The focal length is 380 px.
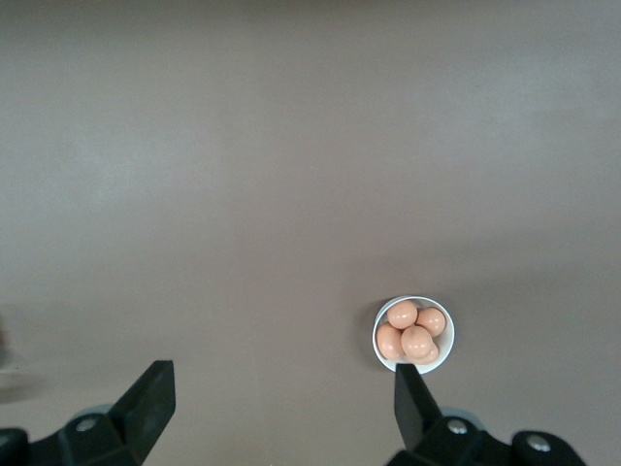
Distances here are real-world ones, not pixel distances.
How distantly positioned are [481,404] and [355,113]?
494 millimetres

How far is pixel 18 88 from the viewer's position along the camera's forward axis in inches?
20.68

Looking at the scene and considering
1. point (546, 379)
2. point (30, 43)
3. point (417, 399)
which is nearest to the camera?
point (417, 399)

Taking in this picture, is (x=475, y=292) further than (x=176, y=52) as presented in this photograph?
Yes

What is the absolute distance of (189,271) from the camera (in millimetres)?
562

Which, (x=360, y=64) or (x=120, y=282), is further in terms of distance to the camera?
(x=120, y=282)

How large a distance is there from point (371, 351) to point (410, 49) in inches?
17.67

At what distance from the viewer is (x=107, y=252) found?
557 mm

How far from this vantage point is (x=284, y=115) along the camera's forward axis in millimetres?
536

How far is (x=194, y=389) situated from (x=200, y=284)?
0.556 ft

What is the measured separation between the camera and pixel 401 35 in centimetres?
52.5

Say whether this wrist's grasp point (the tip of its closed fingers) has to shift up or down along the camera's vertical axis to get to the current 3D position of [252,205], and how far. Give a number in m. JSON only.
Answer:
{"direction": "up", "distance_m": 0.103}

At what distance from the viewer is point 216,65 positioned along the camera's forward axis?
0.526m

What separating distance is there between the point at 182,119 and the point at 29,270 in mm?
325

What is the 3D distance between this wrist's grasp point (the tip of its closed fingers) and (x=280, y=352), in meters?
0.436

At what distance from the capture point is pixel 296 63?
0.527m

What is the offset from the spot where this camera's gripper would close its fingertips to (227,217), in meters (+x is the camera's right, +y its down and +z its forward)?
(-0.115, -0.084, 0.389)

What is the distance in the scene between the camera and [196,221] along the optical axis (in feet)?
1.814

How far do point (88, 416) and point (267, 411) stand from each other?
0.533m

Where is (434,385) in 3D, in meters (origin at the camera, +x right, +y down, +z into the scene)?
(0.192, 0.239, 0.589)

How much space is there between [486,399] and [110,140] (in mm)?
696

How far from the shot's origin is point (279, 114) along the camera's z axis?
536 millimetres

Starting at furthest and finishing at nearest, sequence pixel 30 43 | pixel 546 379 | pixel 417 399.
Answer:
pixel 546 379
pixel 30 43
pixel 417 399

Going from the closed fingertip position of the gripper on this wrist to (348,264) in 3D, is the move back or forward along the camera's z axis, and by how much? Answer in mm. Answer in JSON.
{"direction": "forward", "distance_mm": 401}

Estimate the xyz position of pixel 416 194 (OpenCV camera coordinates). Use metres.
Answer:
(0.153, -0.059, 0.553)

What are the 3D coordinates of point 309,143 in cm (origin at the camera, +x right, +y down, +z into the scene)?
(-0.6, -13.2, 54.1)
